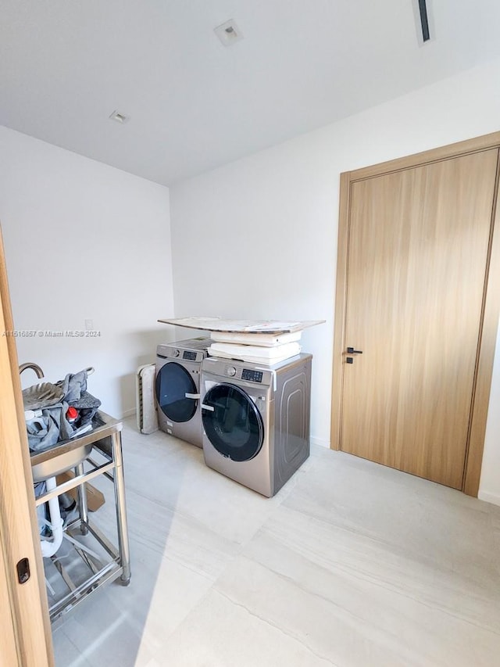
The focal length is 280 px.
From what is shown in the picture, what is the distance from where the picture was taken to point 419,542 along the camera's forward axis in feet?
5.27

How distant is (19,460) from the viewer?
1.92ft

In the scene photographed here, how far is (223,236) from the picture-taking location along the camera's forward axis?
297 centimetres

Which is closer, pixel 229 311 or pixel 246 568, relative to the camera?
pixel 246 568

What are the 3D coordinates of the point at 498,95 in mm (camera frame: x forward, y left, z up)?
(1642, -1441, 1385)

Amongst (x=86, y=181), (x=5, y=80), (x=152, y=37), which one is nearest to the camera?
(x=152, y=37)

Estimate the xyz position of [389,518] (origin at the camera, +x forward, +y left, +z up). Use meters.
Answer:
(1.78, -0.88, -1.16)

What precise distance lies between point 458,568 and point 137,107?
338 cm

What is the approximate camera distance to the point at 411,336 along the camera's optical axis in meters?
2.06

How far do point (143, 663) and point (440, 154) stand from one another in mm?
3006

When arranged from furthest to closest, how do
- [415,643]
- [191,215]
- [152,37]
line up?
[191,215], [152,37], [415,643]

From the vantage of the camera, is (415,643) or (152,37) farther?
(152,37)

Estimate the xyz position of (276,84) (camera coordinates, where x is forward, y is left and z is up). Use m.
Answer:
(1.76, -0.17, 1.56)

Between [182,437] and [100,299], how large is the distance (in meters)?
1.61

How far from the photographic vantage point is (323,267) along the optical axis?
94.0 inches

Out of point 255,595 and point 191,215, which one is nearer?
point 255,595

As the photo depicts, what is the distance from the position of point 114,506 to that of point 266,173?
2.91 meters

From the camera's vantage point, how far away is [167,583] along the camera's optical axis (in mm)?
1391

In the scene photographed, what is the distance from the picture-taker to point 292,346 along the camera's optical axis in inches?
83.9

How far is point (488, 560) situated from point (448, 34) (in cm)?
275

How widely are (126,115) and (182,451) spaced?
271cm

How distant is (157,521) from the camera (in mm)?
1767

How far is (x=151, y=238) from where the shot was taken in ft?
10.8
